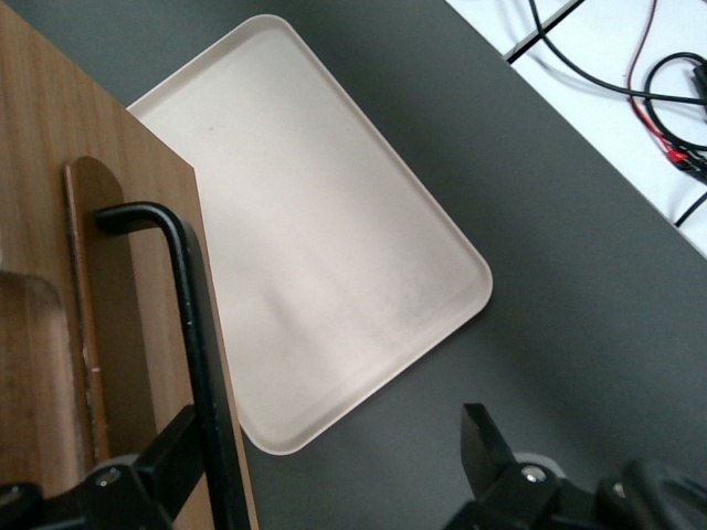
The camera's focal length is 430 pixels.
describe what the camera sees A pale beige tray lies on a dark grey surface, with a wooden panel with a black handle on the left, cables at the top right and black gripper parts along the bottom.
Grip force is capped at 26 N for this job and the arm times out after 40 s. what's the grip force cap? The grip force cap is 26 N.
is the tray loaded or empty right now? empty
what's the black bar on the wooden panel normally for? gripping and pulling
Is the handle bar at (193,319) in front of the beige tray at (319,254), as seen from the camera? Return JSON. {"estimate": true}
